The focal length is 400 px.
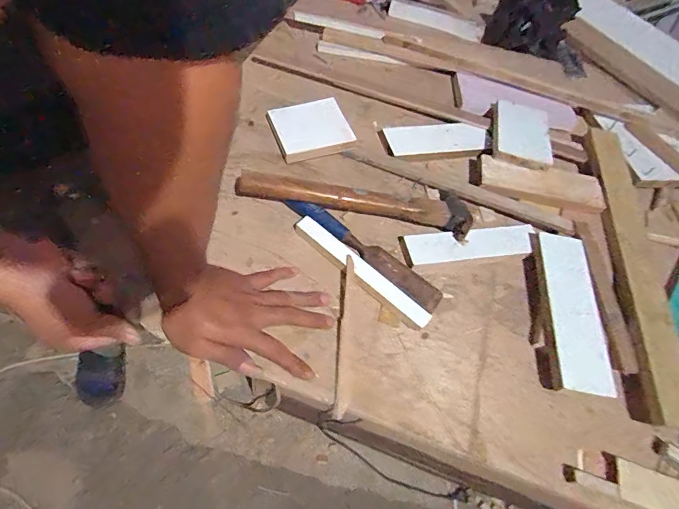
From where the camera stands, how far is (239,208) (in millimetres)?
536

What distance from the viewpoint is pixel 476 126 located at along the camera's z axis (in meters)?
0.66

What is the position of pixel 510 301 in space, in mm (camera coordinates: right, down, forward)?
(226, 62, 528)

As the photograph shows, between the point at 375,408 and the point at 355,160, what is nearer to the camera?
the point at 375,408

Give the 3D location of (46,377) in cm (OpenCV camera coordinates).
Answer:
(-76.1, 32.0, 104.0)

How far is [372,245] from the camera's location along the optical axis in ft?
1.76

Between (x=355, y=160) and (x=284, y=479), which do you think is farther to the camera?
(x=284, y=479)

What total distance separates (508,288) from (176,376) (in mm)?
984

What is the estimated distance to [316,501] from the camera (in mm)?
1001

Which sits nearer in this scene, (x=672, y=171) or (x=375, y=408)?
(x=375, y=408)

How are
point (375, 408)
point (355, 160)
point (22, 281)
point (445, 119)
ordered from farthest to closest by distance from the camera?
point (445, 119), point (355, 160), point (375, 408), point (22, 281)

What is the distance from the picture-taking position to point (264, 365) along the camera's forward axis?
42.8cm

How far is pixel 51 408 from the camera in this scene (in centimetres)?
102.0

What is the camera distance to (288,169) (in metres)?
0.57

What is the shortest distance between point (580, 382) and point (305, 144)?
45.2 centimetres

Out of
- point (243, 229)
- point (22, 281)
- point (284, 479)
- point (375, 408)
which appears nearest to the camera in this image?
point (22, 281)

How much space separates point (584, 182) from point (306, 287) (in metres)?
0.45

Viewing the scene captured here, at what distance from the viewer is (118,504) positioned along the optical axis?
37.86 inches

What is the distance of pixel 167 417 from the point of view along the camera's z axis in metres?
1.09

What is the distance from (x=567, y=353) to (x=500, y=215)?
215 millimetres

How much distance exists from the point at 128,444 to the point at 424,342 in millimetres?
939

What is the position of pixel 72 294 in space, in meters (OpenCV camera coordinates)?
(-0.241, 0.036, 0.361)

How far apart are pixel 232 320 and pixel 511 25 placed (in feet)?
2.82
